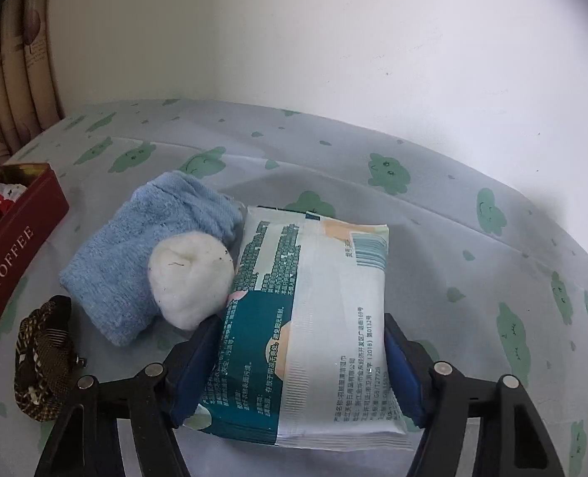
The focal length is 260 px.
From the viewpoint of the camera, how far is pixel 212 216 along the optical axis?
0.15 meters

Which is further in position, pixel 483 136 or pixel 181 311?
pixel 483 136

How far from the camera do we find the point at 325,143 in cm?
26.9

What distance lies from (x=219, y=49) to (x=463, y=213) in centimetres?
37.1

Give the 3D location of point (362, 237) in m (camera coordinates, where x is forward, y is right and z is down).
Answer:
(0.137, 0.037, -0.001)

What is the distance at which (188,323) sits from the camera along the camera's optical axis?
0.10 m

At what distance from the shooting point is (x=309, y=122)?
298 millimetres

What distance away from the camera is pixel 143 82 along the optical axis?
0.35 m

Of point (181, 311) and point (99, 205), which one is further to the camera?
point (99, 205)

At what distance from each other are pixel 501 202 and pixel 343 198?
0.20m

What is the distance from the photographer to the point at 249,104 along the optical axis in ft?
1.08

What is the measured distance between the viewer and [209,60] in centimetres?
29.8

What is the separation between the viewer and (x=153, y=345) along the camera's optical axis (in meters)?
0.11

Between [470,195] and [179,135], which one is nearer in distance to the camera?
[470,195]

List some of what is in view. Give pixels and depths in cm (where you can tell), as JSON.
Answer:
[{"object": "folded blue towel", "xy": [133, 250], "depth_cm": 11.4}, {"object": "white fluffy ball", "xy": [191, 284], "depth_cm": 9.9}, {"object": "dark patterned hair tie", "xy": [45, 355]}]

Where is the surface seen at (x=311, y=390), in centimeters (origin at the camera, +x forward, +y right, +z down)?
(8.2, 0.6, 5.5)

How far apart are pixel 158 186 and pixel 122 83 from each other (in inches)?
17.85

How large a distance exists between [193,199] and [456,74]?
29.4 cm
